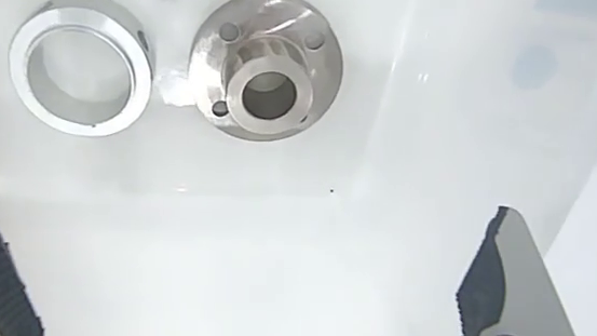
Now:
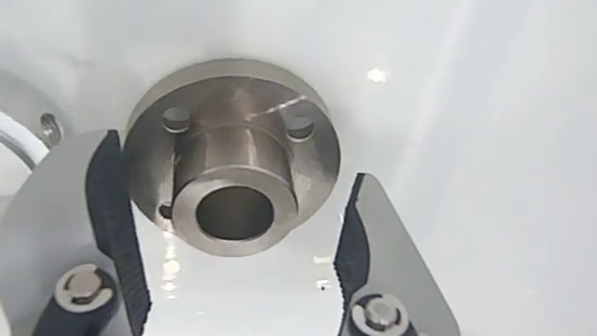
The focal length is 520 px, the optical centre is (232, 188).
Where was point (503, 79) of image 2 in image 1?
[453, 10]
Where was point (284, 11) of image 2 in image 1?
out of view
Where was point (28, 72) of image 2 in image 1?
[128, 3]
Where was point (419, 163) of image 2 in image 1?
[398, 78]
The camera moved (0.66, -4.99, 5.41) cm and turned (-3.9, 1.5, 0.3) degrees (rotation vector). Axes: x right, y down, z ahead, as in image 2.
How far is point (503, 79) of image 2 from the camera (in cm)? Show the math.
In image 1: (453, 10)
Lens distortion: small
With the camera's turn undone = (453, 10) rotated by (3.9, -1.5, -0.3) degrees = (442, -30)
Parallax in y = -30 - 79 = -109 px
Pixels from centre = -30 - 188 = -218 px
Depth = (focal length * move down - pixels from centre * move ahead) / parallax = (520 * (-4.99) - (-218) * 5.41) / (-109) = (-2594.8 - (-1179.38)) / (-109) = -1415.42 / (-109) = 13.0 cm
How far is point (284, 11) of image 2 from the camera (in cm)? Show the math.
In image 1: out of view, so can't triangulate
Depth by eye ≈ 11.6 cm
